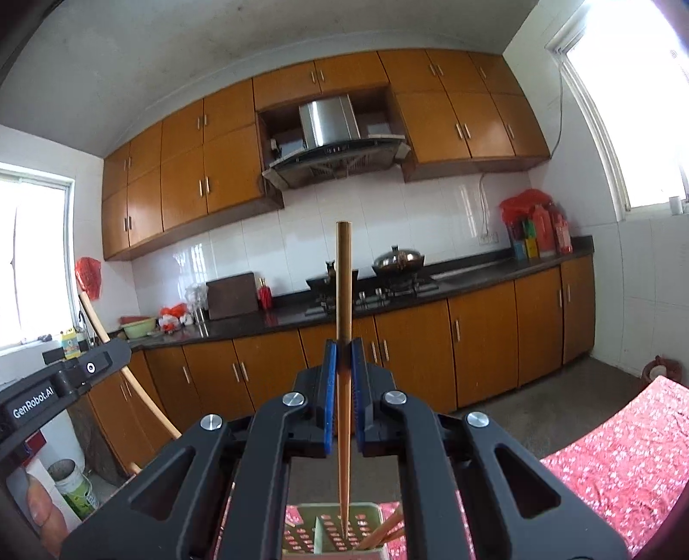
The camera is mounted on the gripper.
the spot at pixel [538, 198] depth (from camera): 152cm
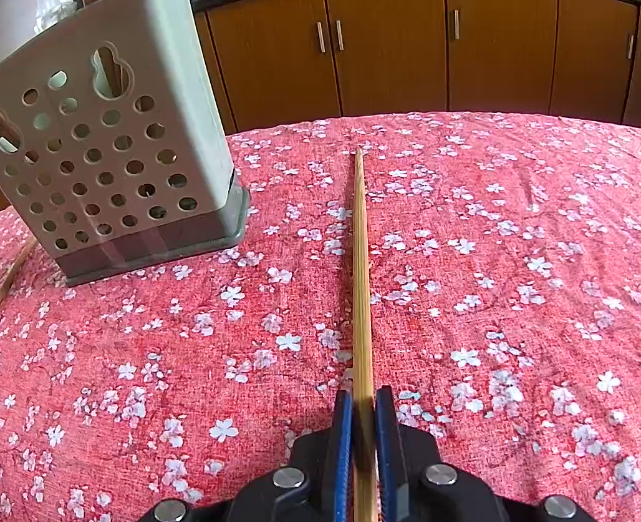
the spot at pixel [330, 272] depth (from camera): 18cm
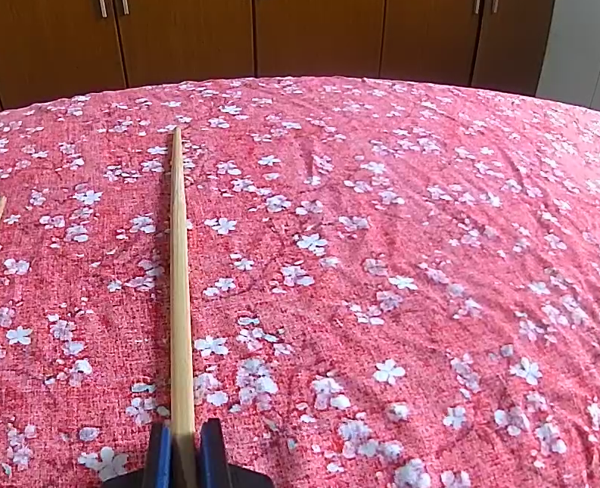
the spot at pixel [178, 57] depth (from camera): 125cm
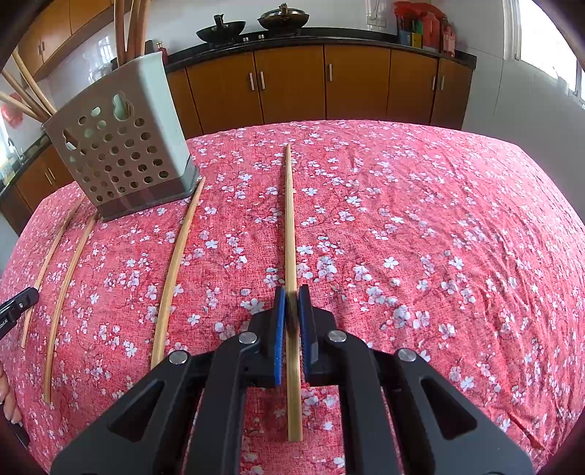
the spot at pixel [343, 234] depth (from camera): 16cm
